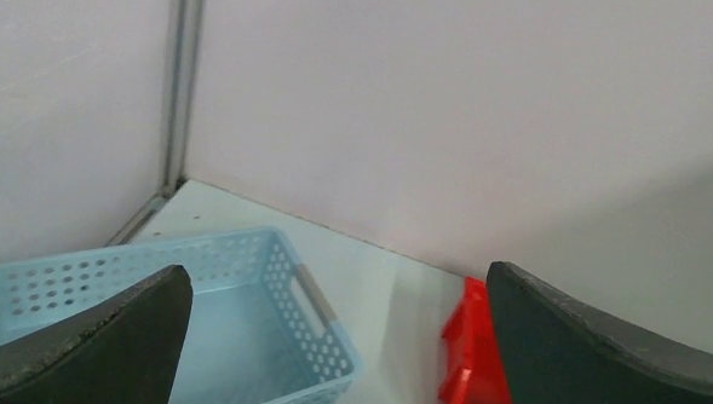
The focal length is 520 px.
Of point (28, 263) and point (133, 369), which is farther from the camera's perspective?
point (28, 263)

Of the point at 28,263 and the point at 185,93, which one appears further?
the point at 185,93

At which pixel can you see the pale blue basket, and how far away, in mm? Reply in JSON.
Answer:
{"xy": [225, 332], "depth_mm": 569}

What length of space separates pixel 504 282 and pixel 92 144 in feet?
1.787

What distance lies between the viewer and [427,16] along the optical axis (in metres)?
0.600

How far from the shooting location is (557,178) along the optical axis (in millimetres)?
667

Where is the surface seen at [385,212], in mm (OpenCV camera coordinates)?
(40, 15, 740)

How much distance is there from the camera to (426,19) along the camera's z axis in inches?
23.69

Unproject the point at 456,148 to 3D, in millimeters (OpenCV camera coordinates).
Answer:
(128, -69, 673)

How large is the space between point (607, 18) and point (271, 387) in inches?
20.78

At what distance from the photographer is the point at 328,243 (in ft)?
2.431

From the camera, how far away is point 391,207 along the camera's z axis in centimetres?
73.3

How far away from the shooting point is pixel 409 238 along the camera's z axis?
75.4cm

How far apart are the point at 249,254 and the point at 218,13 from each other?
0.302 meters

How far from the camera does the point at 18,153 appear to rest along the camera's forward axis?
1.478 ft

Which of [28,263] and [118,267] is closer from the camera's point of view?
[28,263]

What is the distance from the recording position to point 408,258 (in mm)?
766

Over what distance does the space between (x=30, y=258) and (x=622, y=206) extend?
2.264ft
